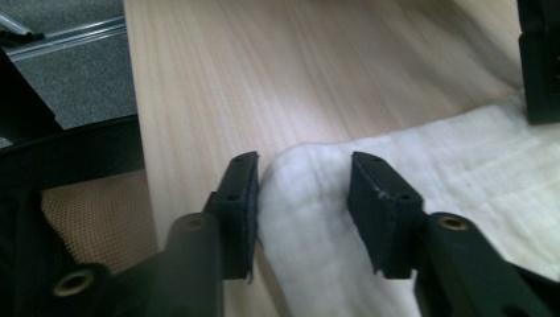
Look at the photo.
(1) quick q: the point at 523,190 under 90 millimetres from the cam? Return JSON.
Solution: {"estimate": false}
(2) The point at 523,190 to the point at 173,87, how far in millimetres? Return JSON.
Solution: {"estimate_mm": 157}
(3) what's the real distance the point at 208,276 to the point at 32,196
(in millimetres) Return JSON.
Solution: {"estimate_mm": 214}
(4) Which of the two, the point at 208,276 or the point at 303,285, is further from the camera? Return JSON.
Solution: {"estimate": "point at 303,285"}
